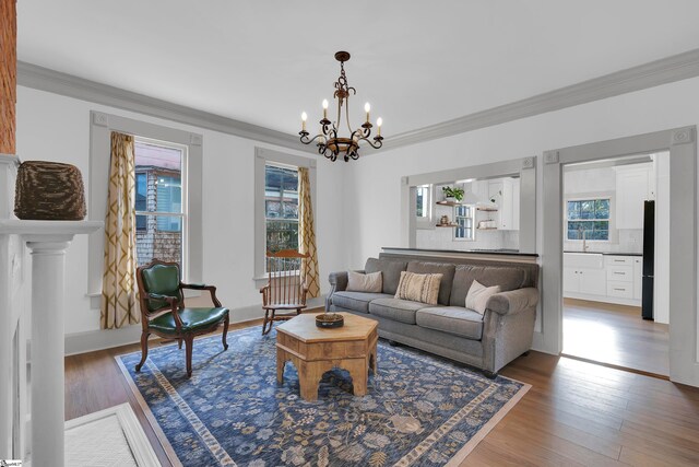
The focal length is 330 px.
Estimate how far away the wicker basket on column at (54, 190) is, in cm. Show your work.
Endpoints: (14, 190), (84, 190)
True span ≈ 21.5 cm
Apparent span = 84 − 14 = 70 px
Distance = focal length × true span / apparent span = 330 × 21.5 / 70 = 101.4 cm
